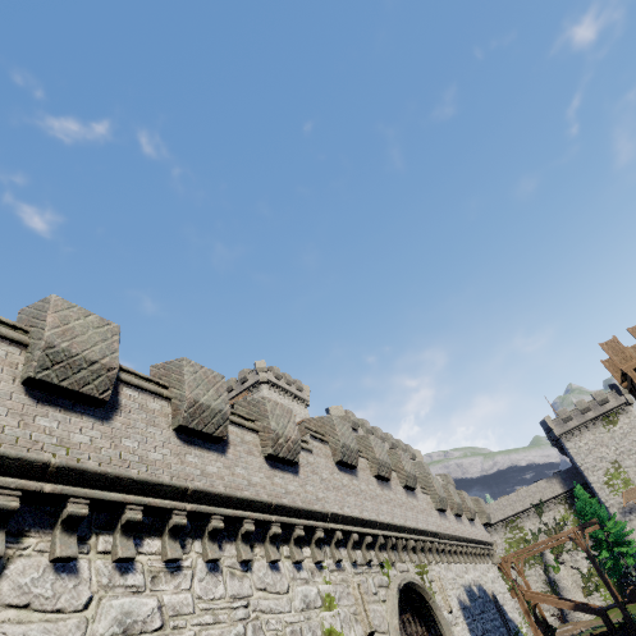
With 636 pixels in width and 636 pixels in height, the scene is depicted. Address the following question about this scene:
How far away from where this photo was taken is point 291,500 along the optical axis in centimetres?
1094

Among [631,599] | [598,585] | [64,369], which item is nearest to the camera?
[64,369]

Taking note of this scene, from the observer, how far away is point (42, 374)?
23.0 ft

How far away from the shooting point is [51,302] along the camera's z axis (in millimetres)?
7834

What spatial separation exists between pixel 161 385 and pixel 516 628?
86.0ft

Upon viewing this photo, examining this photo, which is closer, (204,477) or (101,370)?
(101,370)

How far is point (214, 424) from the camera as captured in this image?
9.68m

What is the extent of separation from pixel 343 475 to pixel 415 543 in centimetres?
598

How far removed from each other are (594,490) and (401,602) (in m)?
48.6

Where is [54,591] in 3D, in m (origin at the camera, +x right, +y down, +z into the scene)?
(-3.84, 4.03, 5.91)

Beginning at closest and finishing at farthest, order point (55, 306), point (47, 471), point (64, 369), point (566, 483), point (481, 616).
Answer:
point (47, 471) < point (64, 369) < point (55, 306) < point (481, 616) < point (566, 483)

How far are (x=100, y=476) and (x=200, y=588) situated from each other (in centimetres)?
303

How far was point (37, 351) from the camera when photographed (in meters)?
7.10

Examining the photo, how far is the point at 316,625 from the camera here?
9.62m

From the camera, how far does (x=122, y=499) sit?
7.16 metres

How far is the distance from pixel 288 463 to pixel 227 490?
2.83 m

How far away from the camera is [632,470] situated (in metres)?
47.6

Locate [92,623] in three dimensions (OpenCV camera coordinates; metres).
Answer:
(-3.39, 4.64, 6.02)

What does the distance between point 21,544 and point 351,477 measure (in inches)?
421

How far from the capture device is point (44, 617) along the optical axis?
563 cm

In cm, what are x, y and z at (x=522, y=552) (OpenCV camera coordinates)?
(1645, 1883, 3027)

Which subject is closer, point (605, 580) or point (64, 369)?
point (64, 369)
